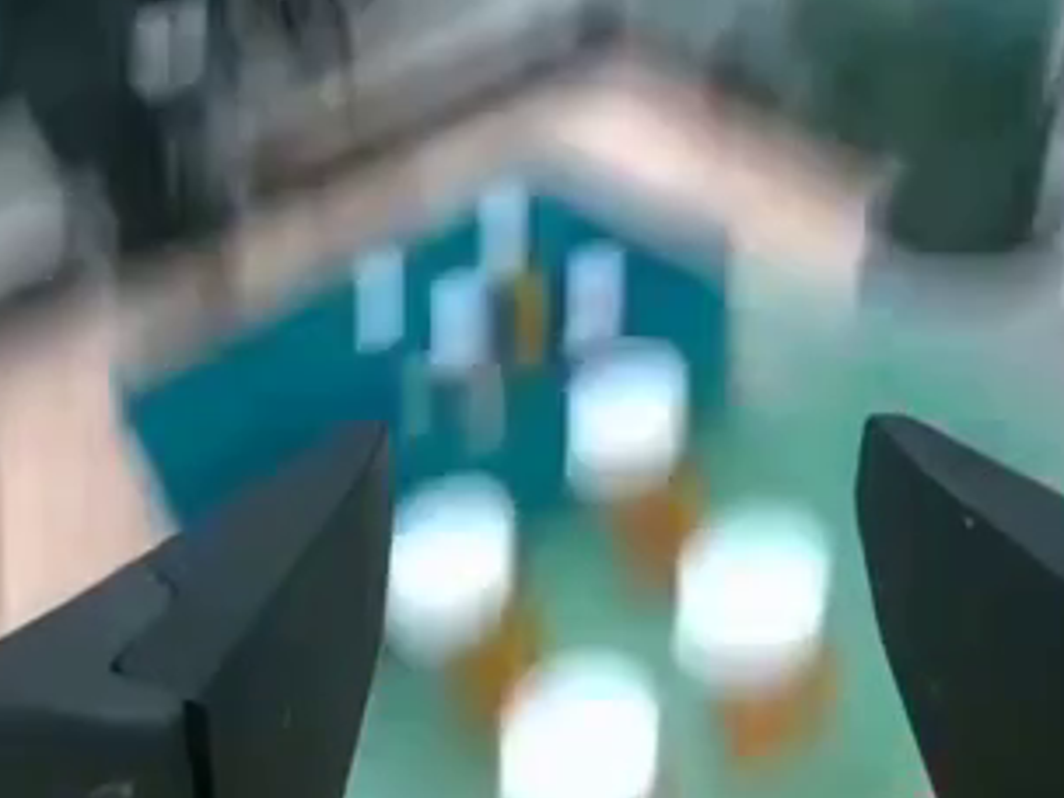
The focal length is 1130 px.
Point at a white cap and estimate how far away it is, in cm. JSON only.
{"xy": [582, 726], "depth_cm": 32.1}
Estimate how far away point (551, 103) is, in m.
0.909
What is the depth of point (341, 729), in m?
0.087
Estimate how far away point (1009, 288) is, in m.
0.433
